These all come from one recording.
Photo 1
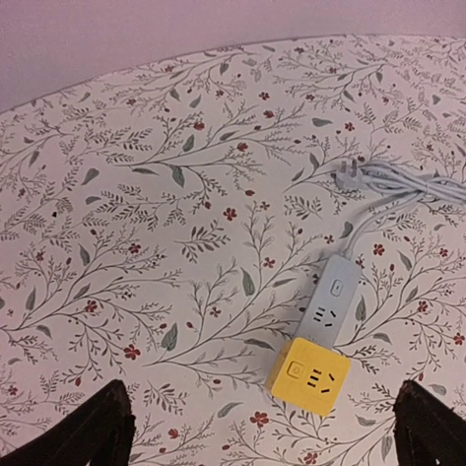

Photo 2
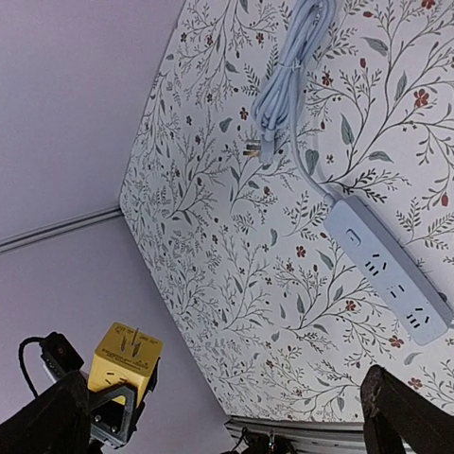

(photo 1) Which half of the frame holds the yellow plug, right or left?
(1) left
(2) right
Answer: (2)
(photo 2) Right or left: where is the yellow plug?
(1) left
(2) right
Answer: (1)
